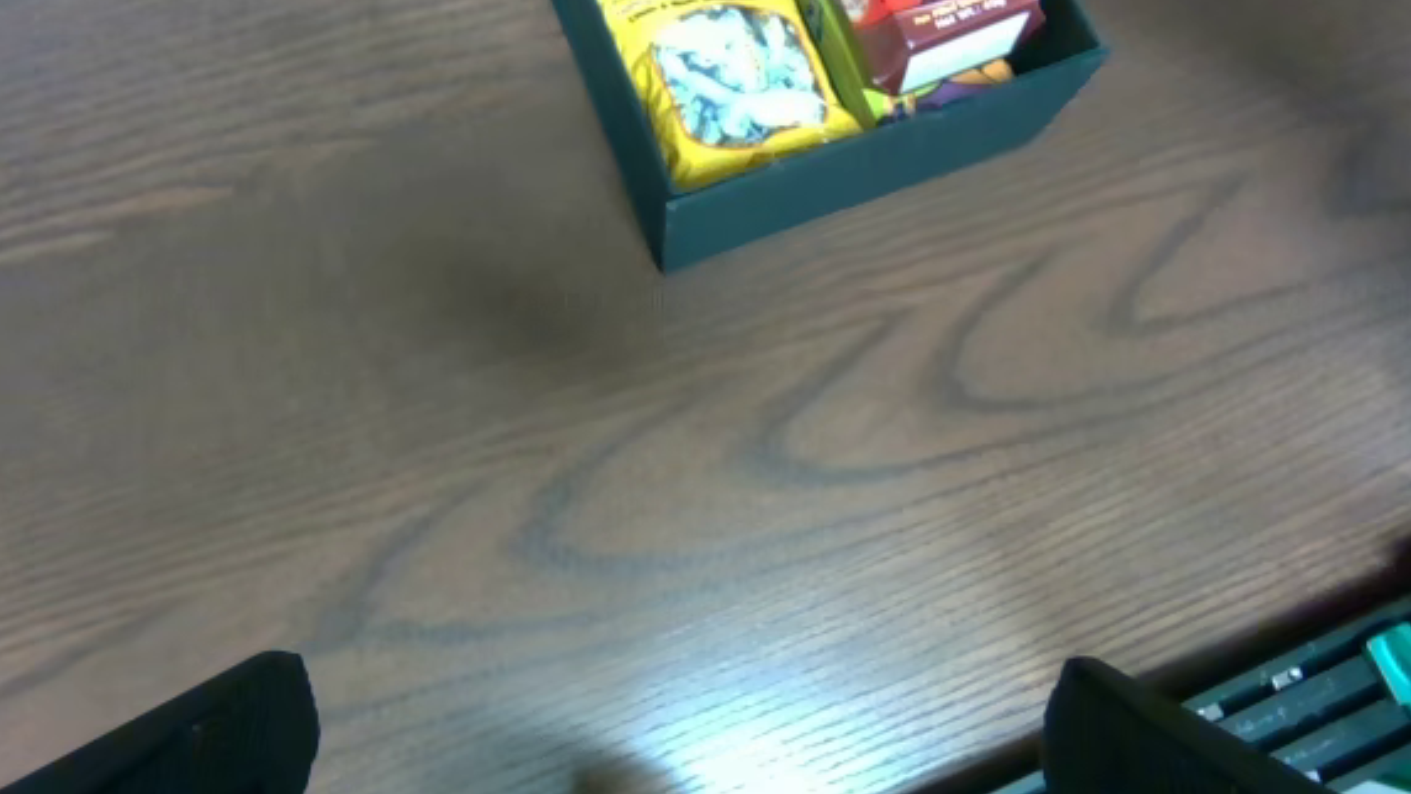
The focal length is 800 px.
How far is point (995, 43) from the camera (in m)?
0.353
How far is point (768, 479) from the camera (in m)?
0.372
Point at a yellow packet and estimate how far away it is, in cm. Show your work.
Pixel: (706, 23)
Edges: (636, 87), (800, 18)
Span in the image = sqrt((800 - 636)**2 + (87 - 18)**2) = 178 px
True span ~ 8.7 cm
Distance = focal length * true span / span in the image = 800 * 8.7 / 178 = 39.1 cm
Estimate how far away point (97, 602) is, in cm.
35.4
